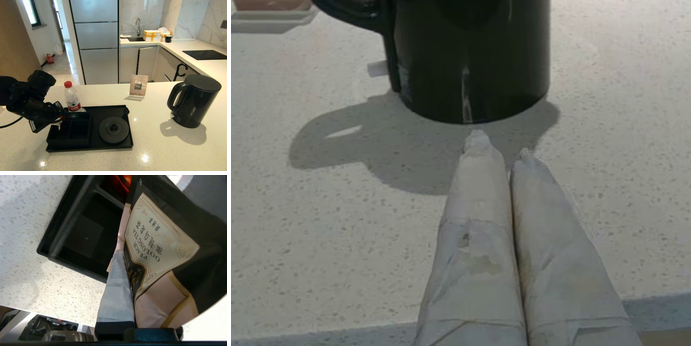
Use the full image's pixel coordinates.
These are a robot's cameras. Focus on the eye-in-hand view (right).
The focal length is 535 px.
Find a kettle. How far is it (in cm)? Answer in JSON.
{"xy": [459, 6], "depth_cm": 37.7}
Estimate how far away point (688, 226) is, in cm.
35.2
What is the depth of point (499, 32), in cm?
39.4
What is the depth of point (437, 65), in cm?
41.1
